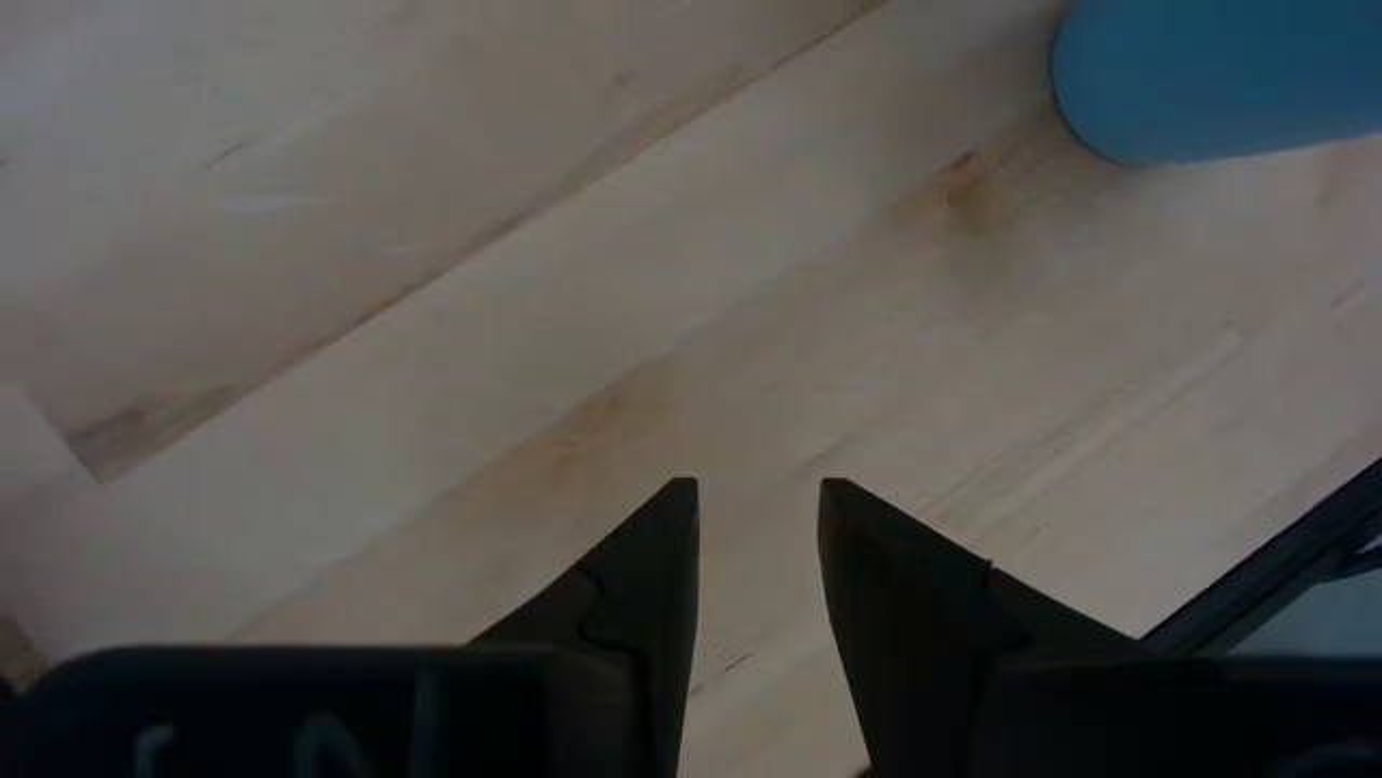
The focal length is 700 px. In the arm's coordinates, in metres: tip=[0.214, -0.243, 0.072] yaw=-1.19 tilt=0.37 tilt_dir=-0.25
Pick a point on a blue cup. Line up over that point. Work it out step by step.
Blue cup: at (1197, 78)
Spot straight below the gripper: (670, 453)
Offset right in the picture ~ 0.103 m
Offset up in the picture ~ 0.084 m
Picture right, in the arm's axes = (cos(yaw), sin(yaw)) = (cos(-1.19), sin(-1.19)) = (0.372, -0.928)
Picture up, in the arm's axes = (-sin(yaw), cos(yaw)) = (0.928, 0.372)
Move = offset right * picture right + offset up * picture up = 0.103 * (0.372, -0.928) + 0.084 * (0.928, 0.372) = (0.116, -0.064) m
Target = tip + move = (0.214, -0.243) + (0.116, -0.064) = (0.330, -0.307) m
Distance to move = sqrt(0.116**2 + (-0.064)**2) = 0.132 m
Lined up before moving (within 0.02 m)? 0.132 >= 0.02, so no
